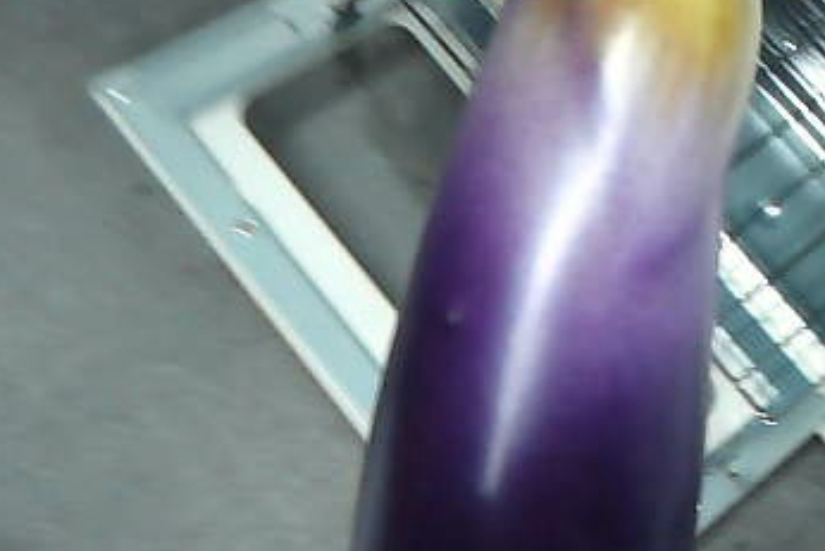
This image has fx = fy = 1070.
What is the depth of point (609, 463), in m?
0.093
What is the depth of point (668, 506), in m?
0.098
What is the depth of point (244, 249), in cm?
43.8
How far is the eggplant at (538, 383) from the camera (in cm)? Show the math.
Real size ≈ 3.0 cm
Opposite edges: (384, 372), (705, 396)
Size in pixels = √((705 - 384)² + (396 - 372)²) = 322 px
Depth = focal length · real size / size in pixels = 1070 · 3.0 / 322 = 10.0 cm
